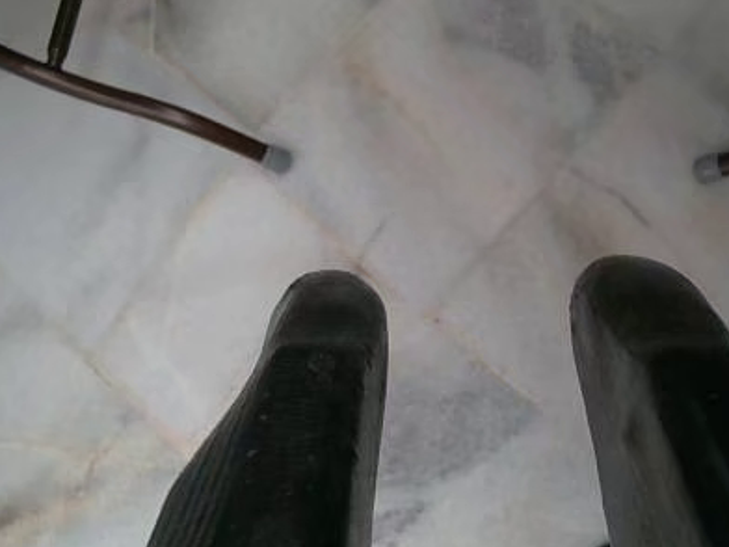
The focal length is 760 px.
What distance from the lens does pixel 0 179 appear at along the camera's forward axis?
895mm

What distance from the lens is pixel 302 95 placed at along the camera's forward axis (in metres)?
0.83

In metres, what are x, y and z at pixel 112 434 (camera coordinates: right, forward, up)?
(-0.252, 0.778, -0.162)

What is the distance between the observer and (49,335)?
825 millimetres

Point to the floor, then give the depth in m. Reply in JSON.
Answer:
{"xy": [443, 32], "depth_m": 0.810}

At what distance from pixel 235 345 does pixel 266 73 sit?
306mm

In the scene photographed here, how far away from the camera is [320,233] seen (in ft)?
2.55

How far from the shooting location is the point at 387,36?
824 millimetres

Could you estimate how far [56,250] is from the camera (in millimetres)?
852

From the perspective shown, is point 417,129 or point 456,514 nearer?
point 456,514

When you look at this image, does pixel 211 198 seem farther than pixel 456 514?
Yes

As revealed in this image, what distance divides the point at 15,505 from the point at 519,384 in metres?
0.52

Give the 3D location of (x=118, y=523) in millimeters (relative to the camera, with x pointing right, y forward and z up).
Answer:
(-239, 754, -244)

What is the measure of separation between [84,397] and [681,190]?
0.64 m

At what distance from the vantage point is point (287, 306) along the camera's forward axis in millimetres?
120

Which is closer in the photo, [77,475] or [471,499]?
[471,499]

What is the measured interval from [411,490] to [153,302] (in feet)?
1.09

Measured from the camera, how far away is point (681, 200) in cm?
70.2
